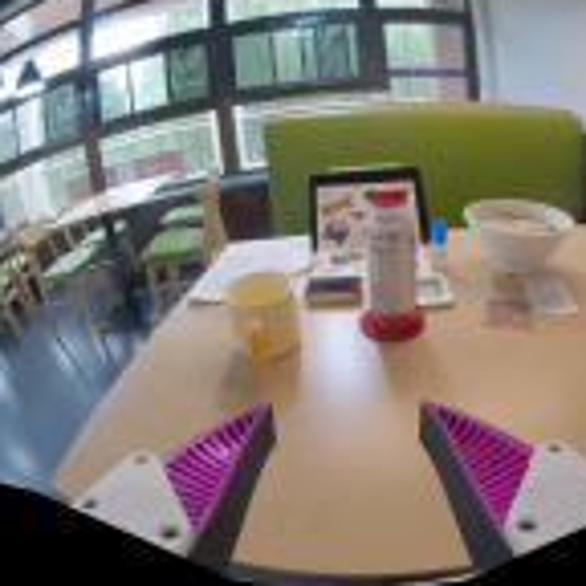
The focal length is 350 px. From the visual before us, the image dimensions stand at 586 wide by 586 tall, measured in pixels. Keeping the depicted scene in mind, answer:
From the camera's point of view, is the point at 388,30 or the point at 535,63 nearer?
the point at 535,63

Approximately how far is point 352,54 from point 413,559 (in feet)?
10.215

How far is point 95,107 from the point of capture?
8.342 feet

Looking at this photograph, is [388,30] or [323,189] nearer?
[323,189]

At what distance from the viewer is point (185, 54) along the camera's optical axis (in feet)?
7.958

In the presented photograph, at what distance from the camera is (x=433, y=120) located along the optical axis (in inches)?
41.75

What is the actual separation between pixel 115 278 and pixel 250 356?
2091 millimetres

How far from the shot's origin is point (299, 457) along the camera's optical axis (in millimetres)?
296

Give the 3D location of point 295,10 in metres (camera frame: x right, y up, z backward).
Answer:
(-0.097, 2.317, -2.251)

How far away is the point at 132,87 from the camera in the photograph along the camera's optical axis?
2.525 meters

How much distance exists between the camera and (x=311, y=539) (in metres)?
0.220

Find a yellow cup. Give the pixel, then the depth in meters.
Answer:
(266, 315), 0.405 meters

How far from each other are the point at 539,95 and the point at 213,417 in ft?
7.139

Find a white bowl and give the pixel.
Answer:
(518, 233)

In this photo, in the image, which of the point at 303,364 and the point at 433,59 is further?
the point at 433,59

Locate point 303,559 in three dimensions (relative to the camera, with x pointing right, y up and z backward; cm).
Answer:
(-0.3, -19.5, -20.4)

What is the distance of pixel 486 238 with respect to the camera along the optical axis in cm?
49.1

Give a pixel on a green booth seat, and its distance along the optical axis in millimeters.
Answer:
(425, 152), 1119 millimeters

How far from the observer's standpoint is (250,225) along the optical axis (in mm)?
2938

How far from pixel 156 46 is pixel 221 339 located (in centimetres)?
307.2
